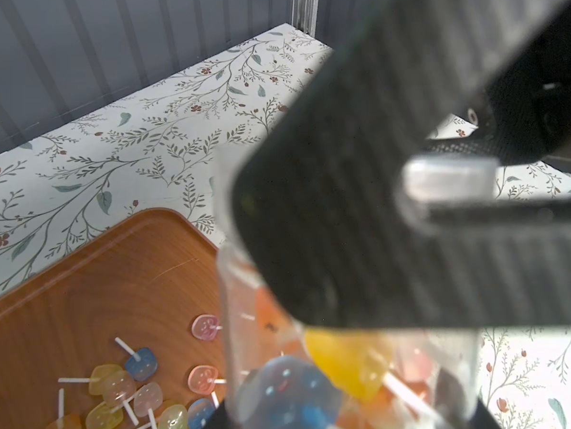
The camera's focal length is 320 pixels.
| pixel column 317, row 30 distance from lens (mm) | 705 |
| sensor-to-pixel column 18, row 398 distance (mm) | 293 |
| deeper object, pixel column 565, row 156 vs pixel column 194, row 81 | pixel column 194, row 81 |
| distance between pixel column 18, row 398 and pixel column 221, row 38 (mm) | 519 |
| pixel column 221, row 38 depth (mm) | 585 |
